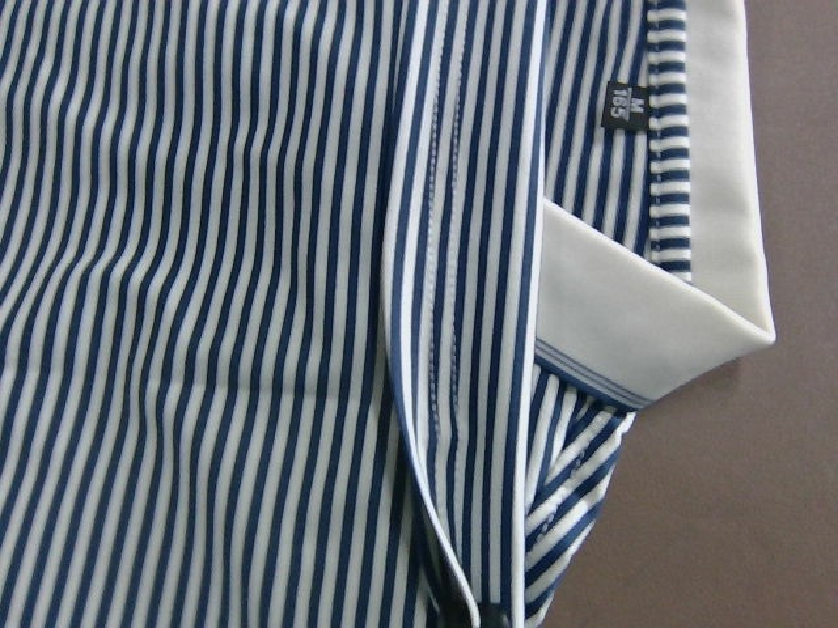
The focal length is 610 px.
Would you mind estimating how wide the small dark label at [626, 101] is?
0.013 m
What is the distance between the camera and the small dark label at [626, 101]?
0.181 m
